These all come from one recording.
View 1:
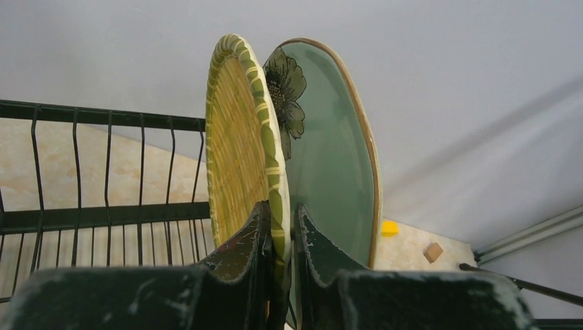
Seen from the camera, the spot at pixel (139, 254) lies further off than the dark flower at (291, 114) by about 0.183 m.
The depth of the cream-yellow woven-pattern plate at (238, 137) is 0.194 m.
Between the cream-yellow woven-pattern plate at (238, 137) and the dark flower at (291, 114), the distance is 0.045 m.
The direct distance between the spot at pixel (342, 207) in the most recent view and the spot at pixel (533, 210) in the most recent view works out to 0.677 m.
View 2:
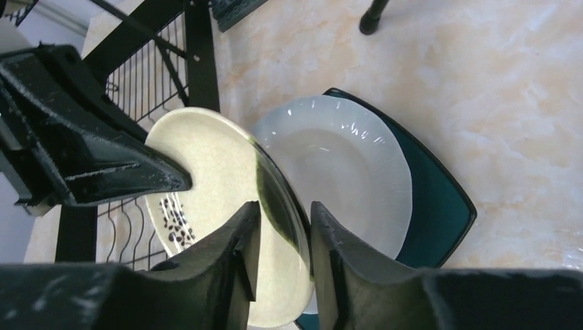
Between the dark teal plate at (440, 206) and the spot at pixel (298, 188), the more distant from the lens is the spot at pixel (298, 188).
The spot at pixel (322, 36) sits 0.340 m from the camera.
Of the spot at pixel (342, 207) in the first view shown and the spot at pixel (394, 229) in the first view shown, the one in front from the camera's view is the spot at pixel (342, 207) in the first view shown.
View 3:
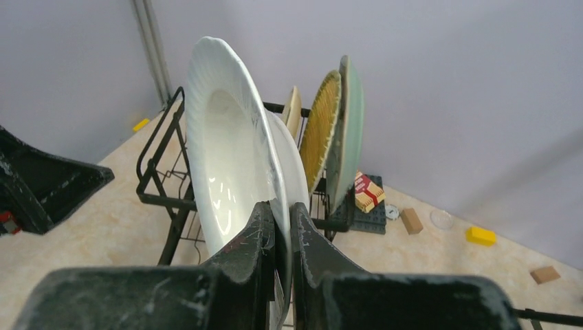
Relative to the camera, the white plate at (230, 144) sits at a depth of 0.216 m.
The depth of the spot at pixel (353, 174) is 0.313 m.
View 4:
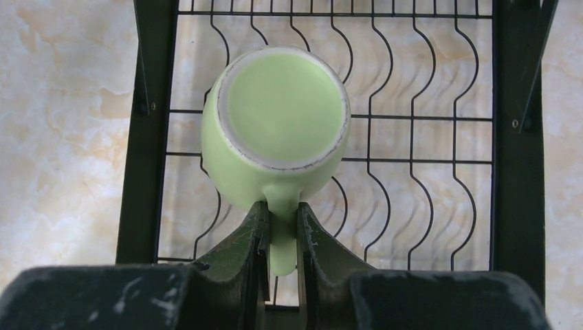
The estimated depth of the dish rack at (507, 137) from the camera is 0.226 m.
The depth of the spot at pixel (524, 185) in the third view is 0.561 m.
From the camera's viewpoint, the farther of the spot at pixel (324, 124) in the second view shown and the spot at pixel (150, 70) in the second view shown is the spot at pixel (150, 70) in the second view shown.
